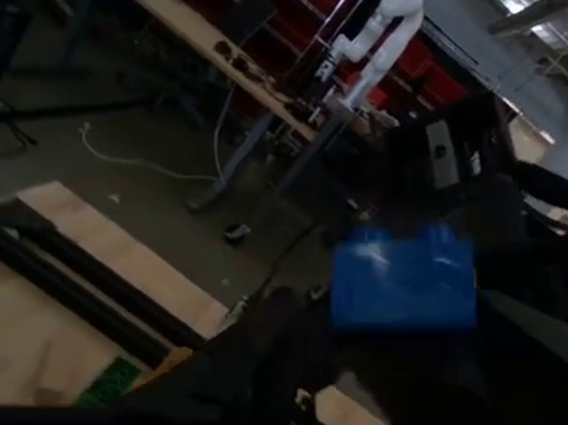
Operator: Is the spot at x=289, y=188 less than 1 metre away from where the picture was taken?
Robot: no
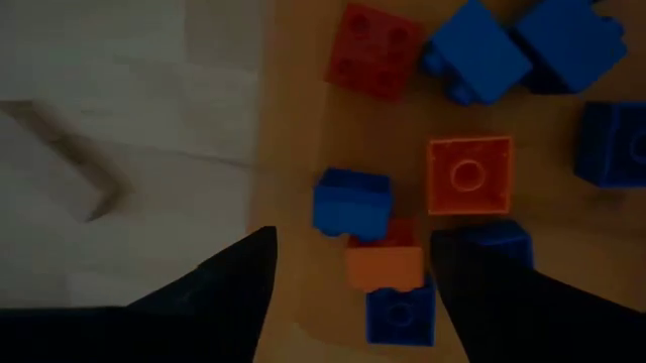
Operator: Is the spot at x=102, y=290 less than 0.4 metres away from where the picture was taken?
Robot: yes
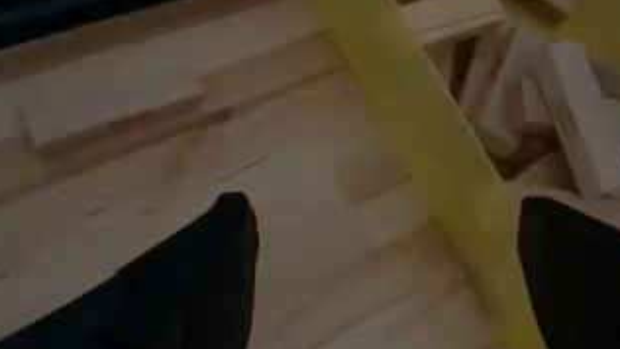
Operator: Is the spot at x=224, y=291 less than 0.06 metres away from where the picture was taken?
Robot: no
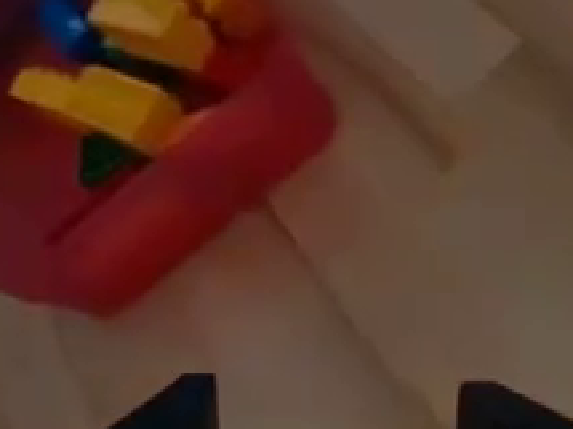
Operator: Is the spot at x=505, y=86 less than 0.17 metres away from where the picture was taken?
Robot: no
